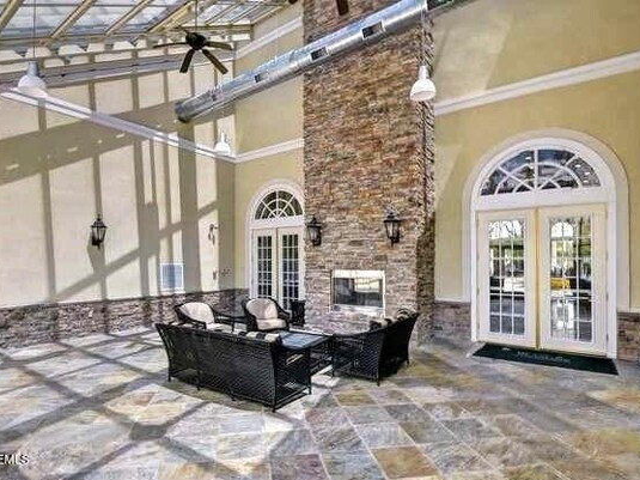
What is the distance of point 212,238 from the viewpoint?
33.3 ft

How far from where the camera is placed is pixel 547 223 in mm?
6779

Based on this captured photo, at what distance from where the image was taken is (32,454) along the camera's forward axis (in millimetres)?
3294

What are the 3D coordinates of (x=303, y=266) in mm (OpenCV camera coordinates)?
(-378, 582, 9563)

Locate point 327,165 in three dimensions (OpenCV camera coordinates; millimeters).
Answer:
(128, -1401, 8201)

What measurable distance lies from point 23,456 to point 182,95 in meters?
7.95

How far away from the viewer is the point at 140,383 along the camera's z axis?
506 centimetres

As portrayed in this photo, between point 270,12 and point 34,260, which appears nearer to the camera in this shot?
point 34,260

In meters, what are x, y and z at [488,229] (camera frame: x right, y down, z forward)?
(2.79, -0.18, 7.31)

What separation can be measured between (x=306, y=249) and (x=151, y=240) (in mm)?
3240

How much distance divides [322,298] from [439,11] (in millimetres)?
5113

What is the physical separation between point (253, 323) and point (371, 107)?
4.26m

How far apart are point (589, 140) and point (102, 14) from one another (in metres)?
7.27

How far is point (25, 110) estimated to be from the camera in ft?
22.7

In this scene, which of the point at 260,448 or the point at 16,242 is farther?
the point at 16,242

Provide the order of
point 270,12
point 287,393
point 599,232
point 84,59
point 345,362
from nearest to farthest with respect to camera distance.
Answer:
point 287,393, point 345,362, point 599,232, point 84,59, point 270,12

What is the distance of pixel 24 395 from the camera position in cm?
460

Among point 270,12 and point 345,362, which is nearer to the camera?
point 345,362

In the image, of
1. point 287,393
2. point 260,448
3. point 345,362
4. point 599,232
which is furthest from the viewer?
point 599,232

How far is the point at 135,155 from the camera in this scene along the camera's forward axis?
337 inches

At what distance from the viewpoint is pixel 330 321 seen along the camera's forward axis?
8125mm

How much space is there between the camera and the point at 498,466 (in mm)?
3255

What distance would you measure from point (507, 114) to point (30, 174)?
784 centimetres
